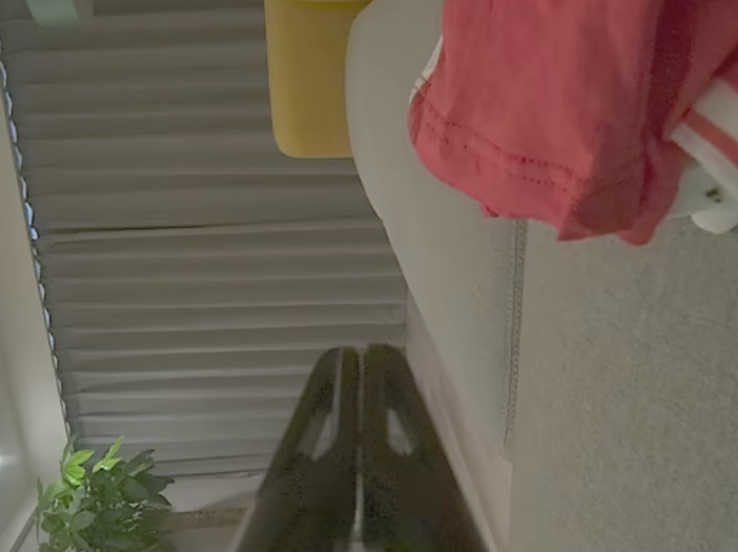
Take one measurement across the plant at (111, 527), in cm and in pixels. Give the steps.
True span ≈ 59.5 cm
Opposite edges: (38, 536), (161, 522)
Span in pixels = √((161 - 38)² + (536 - 522)²) = 124 px
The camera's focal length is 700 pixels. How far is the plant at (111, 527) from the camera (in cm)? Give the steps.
Depth = focal length × true span / span in pixels = 700 × 59.5 / 124 = 335.9 cm
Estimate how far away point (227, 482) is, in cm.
425.7
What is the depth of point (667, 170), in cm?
16.6
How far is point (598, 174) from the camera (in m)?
0.162
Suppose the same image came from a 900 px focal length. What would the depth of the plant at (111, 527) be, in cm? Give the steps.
Depth = focal length × true span / span in pixels = 900 × 59.5 / 124 = 431.9 cm
